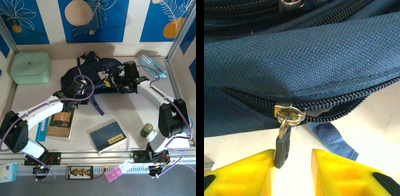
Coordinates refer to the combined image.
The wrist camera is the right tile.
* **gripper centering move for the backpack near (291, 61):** left: 0 centimetres, up: 5 centimetres
